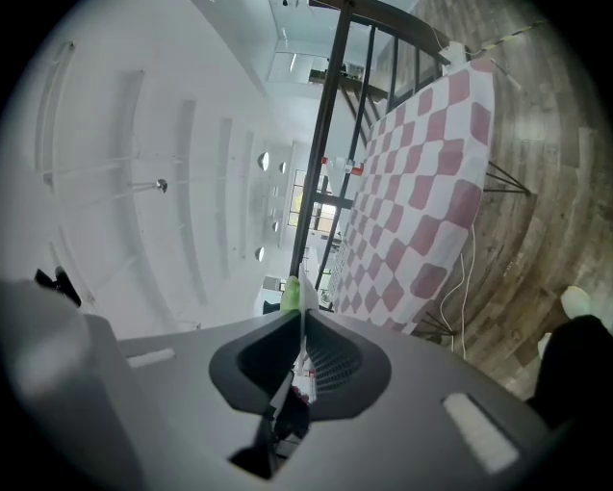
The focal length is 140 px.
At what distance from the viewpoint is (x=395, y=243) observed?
38.8cm

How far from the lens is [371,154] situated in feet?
1.986

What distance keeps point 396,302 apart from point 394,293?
2.9 cm

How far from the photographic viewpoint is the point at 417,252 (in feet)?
0.980

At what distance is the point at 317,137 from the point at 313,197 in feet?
1.204

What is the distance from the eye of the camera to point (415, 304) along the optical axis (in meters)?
0.293

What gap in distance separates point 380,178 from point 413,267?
38.8 cm

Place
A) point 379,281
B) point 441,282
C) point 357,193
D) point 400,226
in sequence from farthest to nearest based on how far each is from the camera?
point 357,193
point 379,281
point 400,226
point 441,282

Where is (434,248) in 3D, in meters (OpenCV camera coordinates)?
(0.272, 0.009, 0.251)

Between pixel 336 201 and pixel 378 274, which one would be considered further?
pixel 336 201

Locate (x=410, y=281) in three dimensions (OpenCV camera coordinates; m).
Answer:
(0.251, 0.089, 0.304)

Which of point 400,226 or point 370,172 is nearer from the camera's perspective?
point 400,226

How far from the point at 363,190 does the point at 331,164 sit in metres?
0.205

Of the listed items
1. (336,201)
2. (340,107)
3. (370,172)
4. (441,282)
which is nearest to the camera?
(441,282)

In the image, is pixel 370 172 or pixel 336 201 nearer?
pixel 370 172

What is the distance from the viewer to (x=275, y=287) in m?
6.917

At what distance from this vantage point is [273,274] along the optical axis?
711.0 centimetres

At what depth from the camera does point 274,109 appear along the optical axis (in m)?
2.887

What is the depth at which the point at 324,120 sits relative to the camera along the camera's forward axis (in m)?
0.682

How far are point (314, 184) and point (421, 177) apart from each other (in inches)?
24.92

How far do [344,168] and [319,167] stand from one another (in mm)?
238

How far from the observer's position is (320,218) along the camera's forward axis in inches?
319.31

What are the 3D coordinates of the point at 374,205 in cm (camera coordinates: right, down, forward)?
(27.7, -16.1, 54.7)
